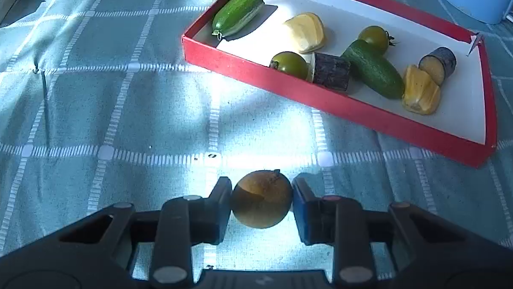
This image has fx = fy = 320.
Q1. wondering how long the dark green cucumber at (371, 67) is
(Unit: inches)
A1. 2.8 inches

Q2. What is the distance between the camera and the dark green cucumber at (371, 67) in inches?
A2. 11.3 inches

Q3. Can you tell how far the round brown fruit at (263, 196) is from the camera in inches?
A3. 5.4 inches

